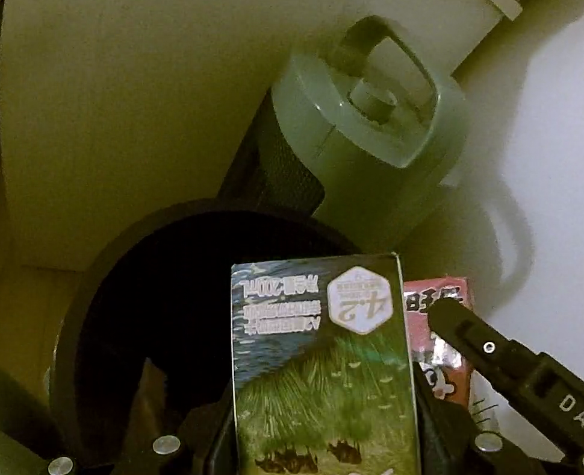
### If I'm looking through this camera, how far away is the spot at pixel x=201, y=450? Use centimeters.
About 7.4 centimeters.

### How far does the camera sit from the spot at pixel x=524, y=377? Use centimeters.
Close to 11.3 centimeters.

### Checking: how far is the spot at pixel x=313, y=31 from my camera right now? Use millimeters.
The depth is 377 millimeters.

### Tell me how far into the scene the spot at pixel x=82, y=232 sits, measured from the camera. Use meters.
0.576 meters or so.

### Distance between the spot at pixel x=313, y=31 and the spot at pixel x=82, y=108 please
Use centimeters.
The distance is about 29.4 centimeters.

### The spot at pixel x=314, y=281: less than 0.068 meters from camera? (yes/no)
no

